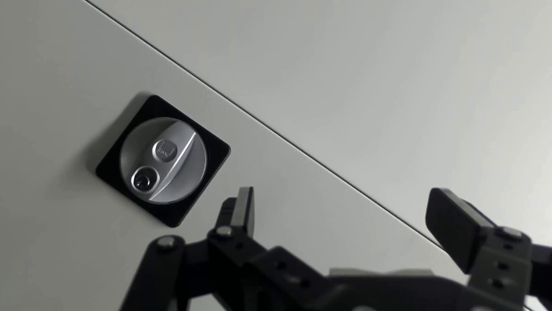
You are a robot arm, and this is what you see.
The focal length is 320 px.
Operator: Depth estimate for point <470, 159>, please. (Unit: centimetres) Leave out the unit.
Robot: 31.9
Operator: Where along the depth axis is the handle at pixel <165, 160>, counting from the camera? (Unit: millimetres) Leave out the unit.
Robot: 275
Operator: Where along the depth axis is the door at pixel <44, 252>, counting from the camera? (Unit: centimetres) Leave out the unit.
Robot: 27.5
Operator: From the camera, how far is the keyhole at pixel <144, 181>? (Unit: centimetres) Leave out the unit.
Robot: 27.1
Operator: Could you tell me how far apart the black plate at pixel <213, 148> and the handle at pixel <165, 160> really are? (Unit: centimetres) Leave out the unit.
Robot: 4.3
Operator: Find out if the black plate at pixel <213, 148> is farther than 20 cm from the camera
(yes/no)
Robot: yes
